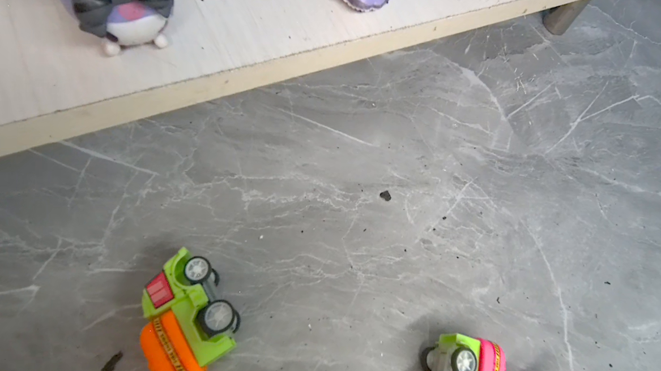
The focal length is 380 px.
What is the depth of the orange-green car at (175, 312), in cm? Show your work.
Real span ≈ 4.3 cm
Edge pixels: (149, 282), (216, 360)
Span in the image = √((216 − 149)² + (360 − 282)²) = 103 px
Distance = focal length × real span ÷ span in the image = 380 × 4.3 ÷ 103 = 15.9 cm
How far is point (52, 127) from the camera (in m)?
0.145
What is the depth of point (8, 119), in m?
0.136
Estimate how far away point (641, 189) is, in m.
0.309
